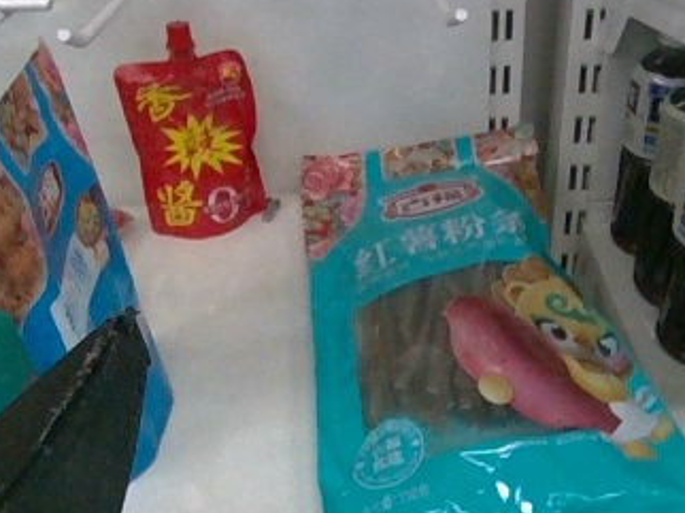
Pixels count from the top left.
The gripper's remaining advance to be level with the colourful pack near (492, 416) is 25.7 centimetres.
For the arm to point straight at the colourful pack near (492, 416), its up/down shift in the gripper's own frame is 29.1 centimetres down.
